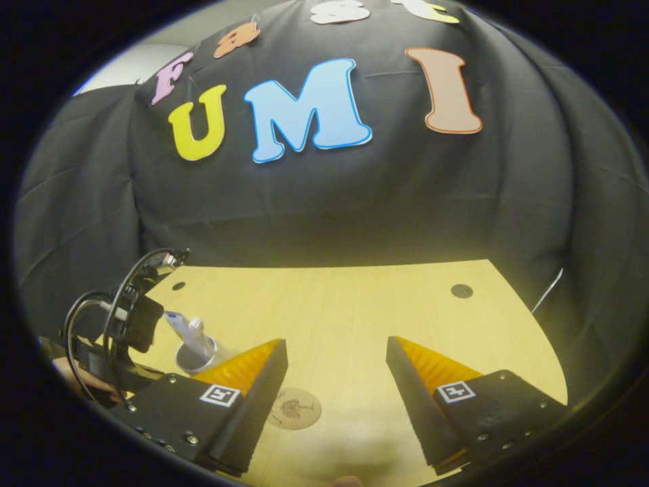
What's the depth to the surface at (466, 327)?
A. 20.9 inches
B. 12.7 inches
B.
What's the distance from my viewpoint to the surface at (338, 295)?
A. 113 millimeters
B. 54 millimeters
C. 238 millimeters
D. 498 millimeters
D.
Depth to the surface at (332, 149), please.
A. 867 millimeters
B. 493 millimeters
B.
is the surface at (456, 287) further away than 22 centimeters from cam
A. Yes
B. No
A.
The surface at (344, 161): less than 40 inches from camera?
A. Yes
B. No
A.
